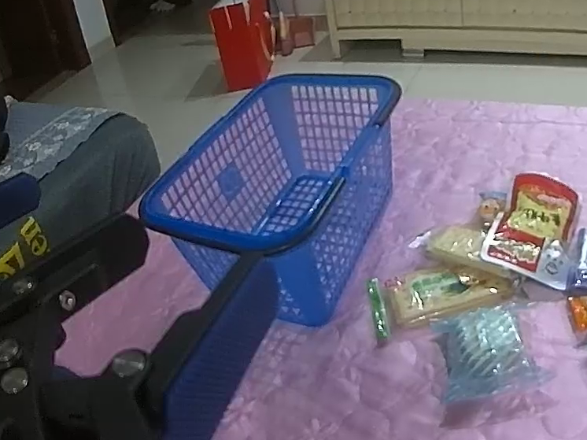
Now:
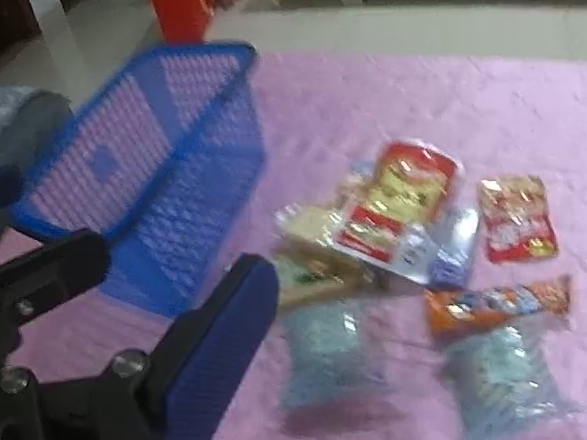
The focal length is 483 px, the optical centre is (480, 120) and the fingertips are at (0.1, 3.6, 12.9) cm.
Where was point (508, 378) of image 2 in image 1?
out of view
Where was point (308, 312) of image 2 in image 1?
[461, 317]
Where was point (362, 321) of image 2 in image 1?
[517, 321]
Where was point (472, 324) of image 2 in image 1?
out of view
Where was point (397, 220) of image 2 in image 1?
[538, 236]
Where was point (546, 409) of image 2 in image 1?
out of view
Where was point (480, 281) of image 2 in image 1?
out of view
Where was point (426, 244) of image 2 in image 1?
[562, 257]
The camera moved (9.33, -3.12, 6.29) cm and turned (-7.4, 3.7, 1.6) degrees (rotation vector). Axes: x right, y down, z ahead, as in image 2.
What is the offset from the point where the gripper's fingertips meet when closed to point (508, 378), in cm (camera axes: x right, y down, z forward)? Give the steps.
In image 1: out of view, so can't triangulate
Depth ≈ 26.7 cm
Right of the camera ≈ 1.7 cm
Down from the camera ≈ 15.9 cm
From the fingertips = (right, down, depth) - fingertips = (1.7, 15.9, 26.7) - (0.1, 3.6, 12.9) = (1.6, 12.3, 13.8) cm
Between the fingers? no
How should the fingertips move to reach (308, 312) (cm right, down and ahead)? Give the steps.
In image 1: (461, 317)
Lens distortion: too large to triangulate
Depth ≈ 30.8 cm
Right of the camera ≈ -12.2 cm
Down from the camera ≈ 13.6 cm
From the fingertips = (right, down, depth) - fingertips = (-12.2, 13.6, 30.8) - (0.1, 3.6, 12.9) = (-12.3, 10.0, 17.9) cm
Between the fingers? no
